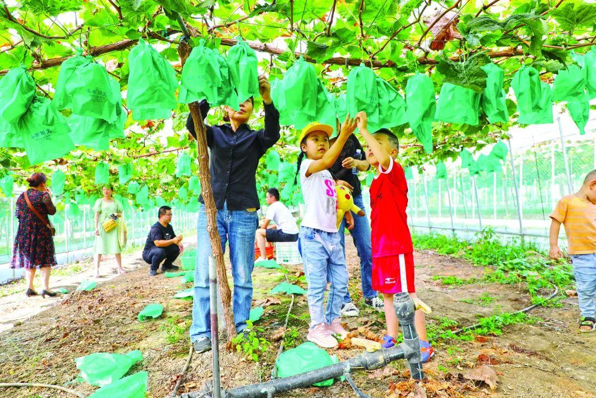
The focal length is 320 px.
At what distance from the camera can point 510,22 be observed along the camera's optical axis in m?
1.49

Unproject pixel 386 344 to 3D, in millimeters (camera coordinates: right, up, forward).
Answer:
(514, -850, 1871)

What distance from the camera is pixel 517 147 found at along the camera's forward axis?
22.2ft

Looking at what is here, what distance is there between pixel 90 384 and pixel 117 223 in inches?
187

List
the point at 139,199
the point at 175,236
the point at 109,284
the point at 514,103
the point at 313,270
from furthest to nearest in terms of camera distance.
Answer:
1. the point at 139,199
2. the point at 175,236
3. the point at 109,284
4. the point at 514,103
5. the point at 313,270

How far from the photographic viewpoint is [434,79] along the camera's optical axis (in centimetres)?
248

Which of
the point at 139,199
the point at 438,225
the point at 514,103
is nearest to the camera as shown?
the point at 514,103

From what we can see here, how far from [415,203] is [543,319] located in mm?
10440

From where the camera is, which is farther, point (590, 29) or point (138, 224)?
point (138, 224)

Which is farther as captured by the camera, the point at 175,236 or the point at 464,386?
the point at 175,236

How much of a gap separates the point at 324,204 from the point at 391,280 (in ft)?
2.16

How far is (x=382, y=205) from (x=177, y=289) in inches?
130

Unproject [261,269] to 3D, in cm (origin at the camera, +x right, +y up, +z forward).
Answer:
(-62, -118, 538)

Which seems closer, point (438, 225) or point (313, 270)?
point (313, 270)

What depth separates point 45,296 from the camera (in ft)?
14.8

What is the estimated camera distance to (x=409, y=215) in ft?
44.1

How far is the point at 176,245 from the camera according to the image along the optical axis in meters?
6.20

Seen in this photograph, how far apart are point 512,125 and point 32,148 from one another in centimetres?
572

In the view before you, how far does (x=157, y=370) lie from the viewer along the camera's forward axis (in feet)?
6.29

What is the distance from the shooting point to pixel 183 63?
1.75 meters

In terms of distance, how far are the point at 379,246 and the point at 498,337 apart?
1.29 meters

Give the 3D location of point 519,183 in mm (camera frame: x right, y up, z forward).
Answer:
(4714, 335, 6812)

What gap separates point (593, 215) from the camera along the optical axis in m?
2.59
